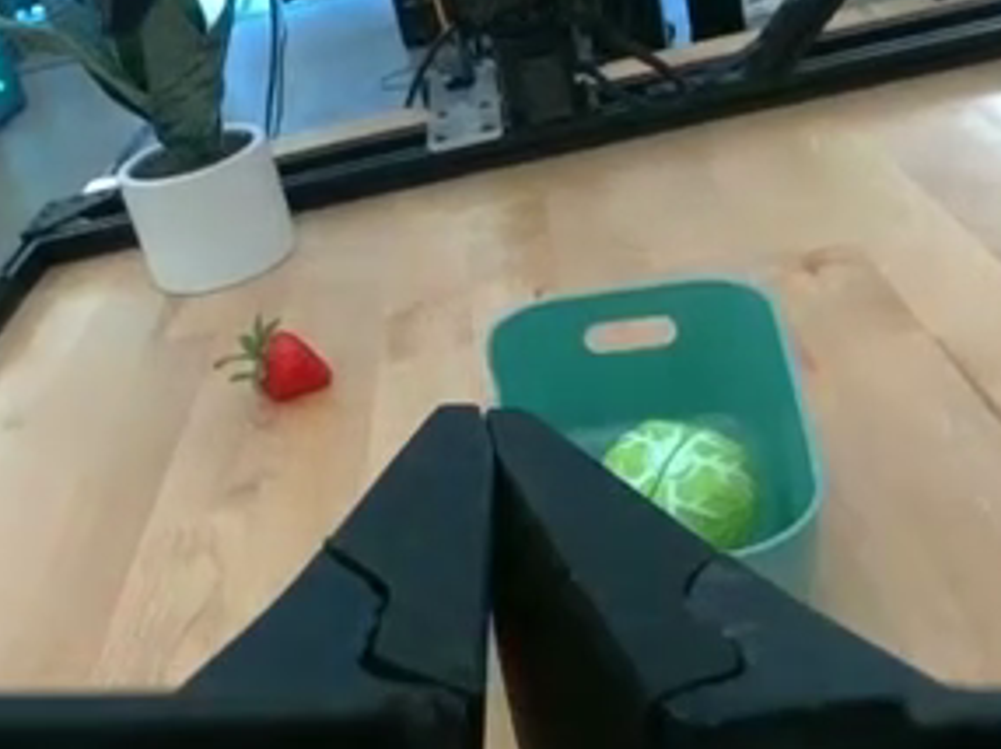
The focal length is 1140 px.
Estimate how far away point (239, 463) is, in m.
0.501
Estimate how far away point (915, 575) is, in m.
0.344
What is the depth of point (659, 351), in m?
0.430
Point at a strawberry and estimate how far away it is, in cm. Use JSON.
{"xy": [285, 365], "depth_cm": 53.2}
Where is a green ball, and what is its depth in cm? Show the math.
Pixel: (680, 463)
Edge pixels: (632, 431), (754, 512)
Apparent size = √((754 − 632)² + (512 − 431)²) = 146 px
Actual size ≈ 4.5 cm
Distance = focal length × actual size ÷ apparent size = 1140 × 4.5 ÷ 146 = 35.1 cm
